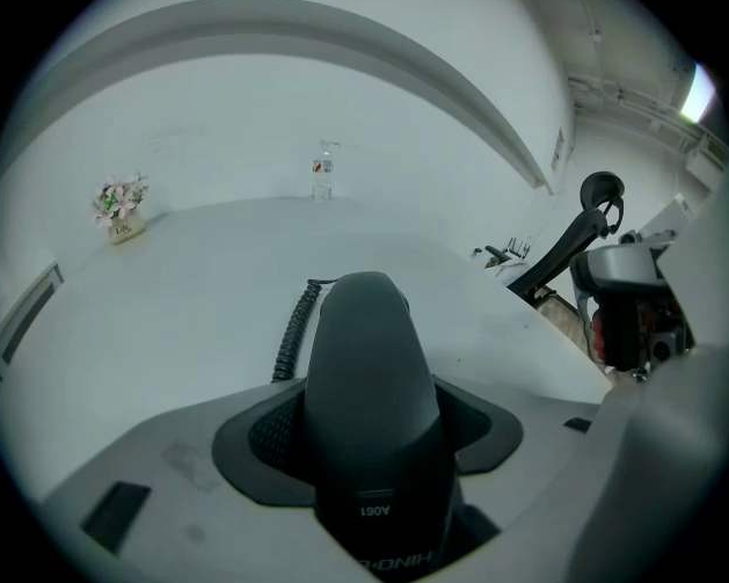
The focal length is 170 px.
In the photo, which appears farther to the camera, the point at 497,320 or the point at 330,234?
the point at 330,234

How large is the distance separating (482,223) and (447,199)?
2.028ft

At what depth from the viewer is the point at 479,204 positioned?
1192 mm

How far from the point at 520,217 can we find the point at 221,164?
9.372ft

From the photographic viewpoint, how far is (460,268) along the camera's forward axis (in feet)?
0.992

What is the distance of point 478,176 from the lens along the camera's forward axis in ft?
3.312

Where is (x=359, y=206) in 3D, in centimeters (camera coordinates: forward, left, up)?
(60.9, 1.7, 31.3)

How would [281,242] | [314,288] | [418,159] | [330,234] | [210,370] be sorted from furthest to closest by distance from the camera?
1. [418,159]
2. [330,234]
3. [281,242]
4. [314,288]
5. [210,370]

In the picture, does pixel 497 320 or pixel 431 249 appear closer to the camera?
pixel 497 320

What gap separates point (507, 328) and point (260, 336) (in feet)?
0.893

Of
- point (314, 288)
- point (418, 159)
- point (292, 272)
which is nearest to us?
point (314, 288)

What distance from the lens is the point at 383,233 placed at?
387 millimetres

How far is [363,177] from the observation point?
71.6 cm

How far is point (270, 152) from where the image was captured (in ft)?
1.614

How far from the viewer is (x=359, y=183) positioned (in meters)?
0.728

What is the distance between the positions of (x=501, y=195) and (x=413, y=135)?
3.923 feet

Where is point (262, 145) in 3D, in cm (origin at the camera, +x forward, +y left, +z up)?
(46.3, 36.3, 52.1)

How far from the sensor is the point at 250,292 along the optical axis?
17.2 cm

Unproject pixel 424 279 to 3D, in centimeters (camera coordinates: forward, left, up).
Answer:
(24.6, -8.7, 1.7)

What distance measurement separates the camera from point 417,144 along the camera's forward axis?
70.9cm

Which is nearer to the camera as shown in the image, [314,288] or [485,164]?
[314,288]

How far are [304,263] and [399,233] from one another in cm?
26.3

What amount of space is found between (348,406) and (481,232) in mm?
1868
